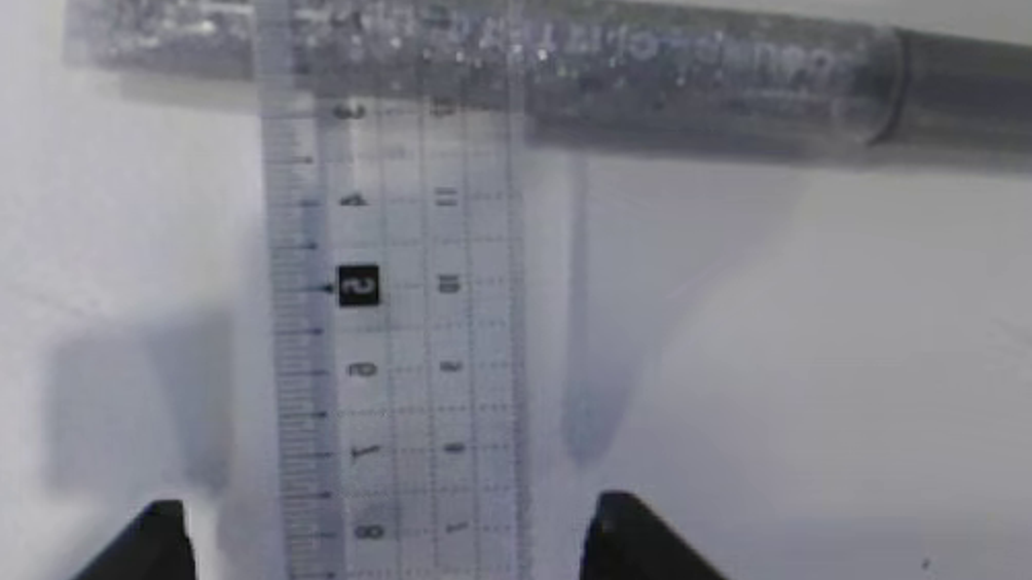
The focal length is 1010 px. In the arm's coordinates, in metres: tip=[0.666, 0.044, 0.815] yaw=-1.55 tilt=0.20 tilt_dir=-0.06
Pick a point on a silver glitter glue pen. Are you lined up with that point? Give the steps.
Silver glitter glue pen: pixel (512, 54)
Going straight down, the gripper lands at: (384, 520)
Gap right in the picture ~ 0.015 m
Gap up in the picture ~ 0.055 m
Picture right, in the arm's axes = (cos(yaw), sin(yaw)) = (cos(-1.55), sin(-1.55)) = (0.021, -1.000)
Picture up, in the arm's axes = (-sin(yaw), cos(yaw)) = (1.000, 0.021)
Move = gap right * picture right + gap up * picture up = 0.015 * (0.021, -1.000) + 0.055 * (1.000, 0.021) = (0.055, -0.014) m
Goal = tip + move = (0.666, 0.044) + (0.055, -0.014) = (0.721, 0.030) m
Distance to move = sqrt(0.055**2 + (-0.014)**2) = 0.057 m
Lined up (within 0.02 m)? 0.057 >= 0.02, so no
